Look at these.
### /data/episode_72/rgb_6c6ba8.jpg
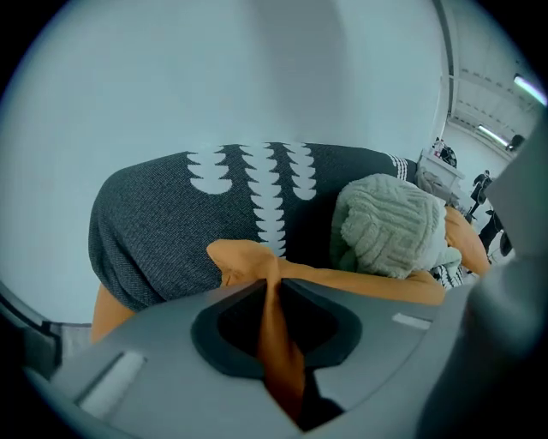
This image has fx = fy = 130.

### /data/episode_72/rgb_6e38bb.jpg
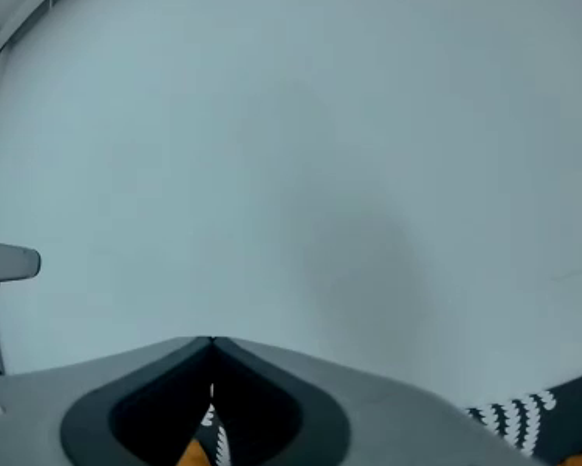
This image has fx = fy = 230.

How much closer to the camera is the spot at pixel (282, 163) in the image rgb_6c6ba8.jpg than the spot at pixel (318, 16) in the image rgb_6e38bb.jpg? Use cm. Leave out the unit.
33.3

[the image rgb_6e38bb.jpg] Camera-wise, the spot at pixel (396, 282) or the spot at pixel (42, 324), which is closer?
spot at pixel (396, 282)

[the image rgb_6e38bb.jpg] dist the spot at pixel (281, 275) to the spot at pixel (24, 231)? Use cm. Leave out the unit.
110.7

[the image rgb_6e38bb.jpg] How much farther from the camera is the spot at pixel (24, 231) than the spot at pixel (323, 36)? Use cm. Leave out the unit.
8.4

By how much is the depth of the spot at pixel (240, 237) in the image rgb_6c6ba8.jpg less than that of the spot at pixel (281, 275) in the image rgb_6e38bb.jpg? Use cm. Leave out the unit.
32.8

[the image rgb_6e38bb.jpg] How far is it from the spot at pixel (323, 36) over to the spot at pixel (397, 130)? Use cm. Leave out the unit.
29.9

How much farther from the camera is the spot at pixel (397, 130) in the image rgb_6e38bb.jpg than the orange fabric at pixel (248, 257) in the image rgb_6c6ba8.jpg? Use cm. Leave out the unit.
36.2

